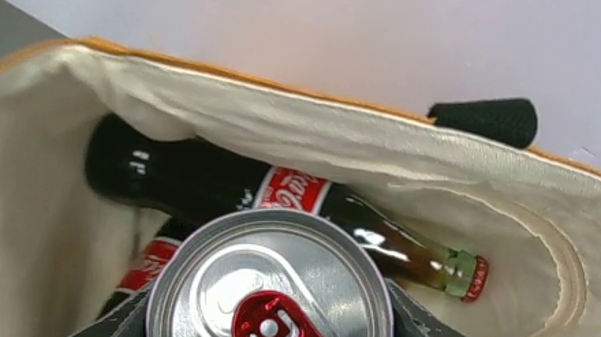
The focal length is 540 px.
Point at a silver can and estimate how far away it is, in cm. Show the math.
Pixel: (260, 295)
Edges: (148, 334), (392, 334)
Size in pixels = 392 - 148 = 244 px
Physical size ≈ 5.0 cm
Depth = focal length × physical size / size in pixels = 540 × 5.0 / 244 = 11.1 cm
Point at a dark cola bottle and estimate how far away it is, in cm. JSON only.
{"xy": [260, 193], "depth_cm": 30.3}
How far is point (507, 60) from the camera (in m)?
0.321
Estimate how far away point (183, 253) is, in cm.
11.4
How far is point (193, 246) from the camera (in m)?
0.114
